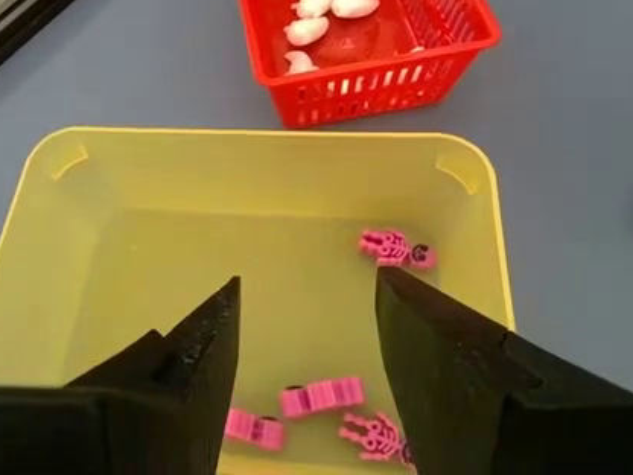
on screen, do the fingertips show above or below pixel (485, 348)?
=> above
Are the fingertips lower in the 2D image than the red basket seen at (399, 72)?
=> yes
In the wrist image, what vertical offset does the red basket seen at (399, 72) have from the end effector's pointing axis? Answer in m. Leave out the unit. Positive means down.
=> -0.036
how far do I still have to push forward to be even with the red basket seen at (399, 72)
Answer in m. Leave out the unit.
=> 0.143
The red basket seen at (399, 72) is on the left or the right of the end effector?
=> right
